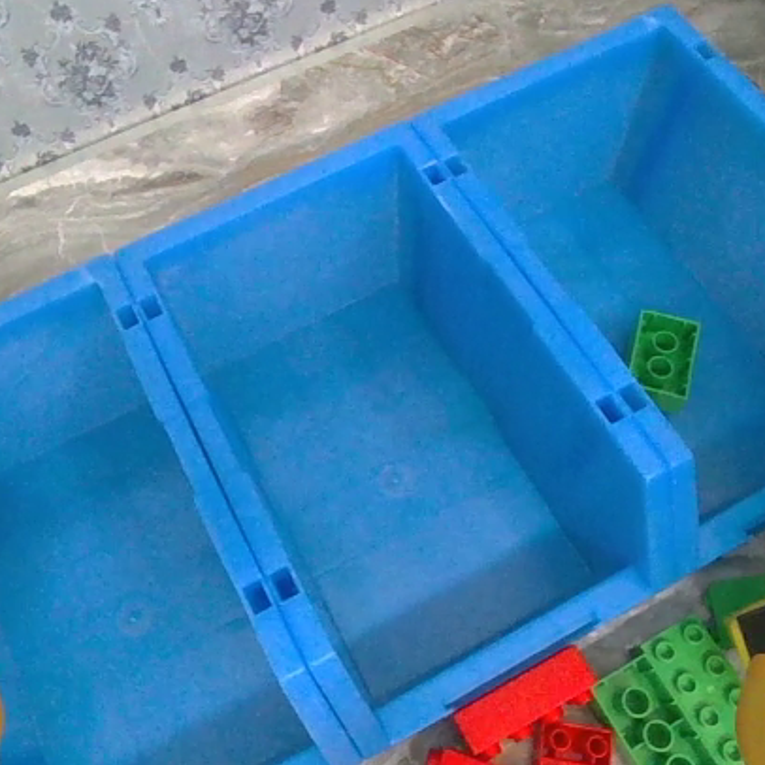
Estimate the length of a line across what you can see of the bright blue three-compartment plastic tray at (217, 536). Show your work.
Actual size ~ 24.1 cm
Opposite edges: (263, 187), (492, 683)
Size in pixels = sqrt((492 - 263)**2 + (683 - 187)**2) = 546 px
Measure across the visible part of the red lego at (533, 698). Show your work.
Actual size ~ 6.4 cm
Opposite edges: (464, 740), (588, 667)
Size in pixels = sqrt((588 - 464)**2 + (740 - 667)**2) = 144 px
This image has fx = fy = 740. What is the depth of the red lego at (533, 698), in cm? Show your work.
Distance = focal length * actual size / size in pixels = 740 * 6.4 / 144 = 32.9 cm
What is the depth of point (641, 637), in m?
0.36
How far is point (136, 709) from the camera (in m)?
0.36
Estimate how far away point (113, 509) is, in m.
0.40
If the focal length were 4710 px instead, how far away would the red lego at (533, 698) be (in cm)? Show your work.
Distance = focal length * actual size / size in pixels = 4710 * 6.4 / 144 = 209.3 cm
